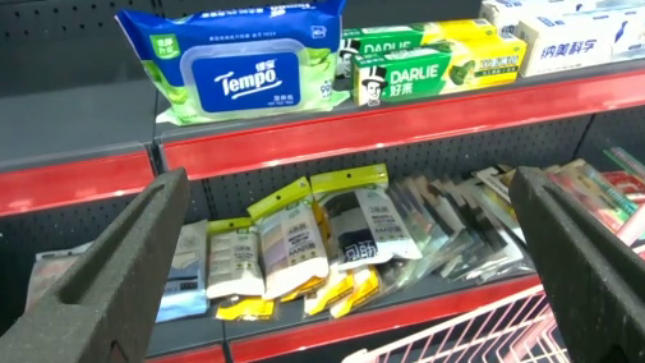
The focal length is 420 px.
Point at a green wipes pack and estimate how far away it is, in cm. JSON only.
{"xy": [238, 63], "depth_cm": 38.1}
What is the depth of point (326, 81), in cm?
41.1
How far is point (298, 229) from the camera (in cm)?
78.9
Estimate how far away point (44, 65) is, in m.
0.527
